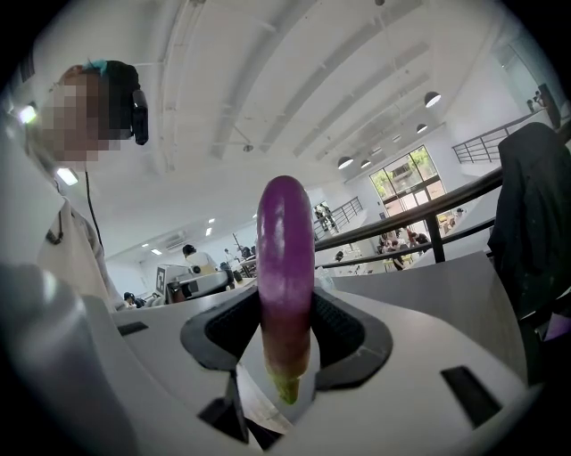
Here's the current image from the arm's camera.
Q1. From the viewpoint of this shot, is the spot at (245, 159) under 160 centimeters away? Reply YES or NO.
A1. NO

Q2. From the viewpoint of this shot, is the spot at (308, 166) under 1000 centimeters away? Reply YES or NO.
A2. YES

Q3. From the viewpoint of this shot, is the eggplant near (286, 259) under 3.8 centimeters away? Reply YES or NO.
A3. NO

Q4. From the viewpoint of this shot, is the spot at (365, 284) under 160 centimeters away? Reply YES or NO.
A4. YES

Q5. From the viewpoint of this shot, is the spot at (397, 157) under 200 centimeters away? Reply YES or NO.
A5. NO

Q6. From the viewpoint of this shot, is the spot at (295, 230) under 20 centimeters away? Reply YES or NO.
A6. YES

